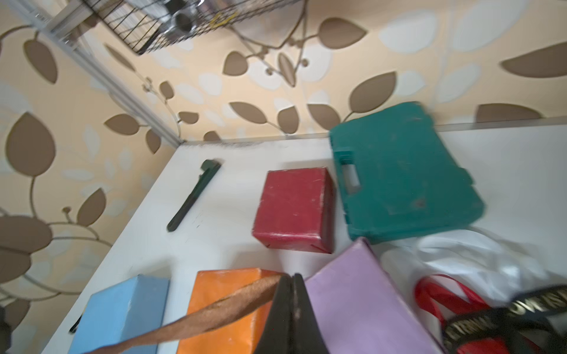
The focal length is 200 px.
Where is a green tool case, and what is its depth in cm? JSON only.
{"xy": [414, 196], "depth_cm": 30.5}
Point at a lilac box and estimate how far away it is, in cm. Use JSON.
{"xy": [367, 321], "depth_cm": 22.9}
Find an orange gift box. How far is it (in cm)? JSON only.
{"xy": [235, 338], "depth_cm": 27.5}
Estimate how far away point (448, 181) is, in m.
0.296
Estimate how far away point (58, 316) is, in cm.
57.9
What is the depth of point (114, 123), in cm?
65.6
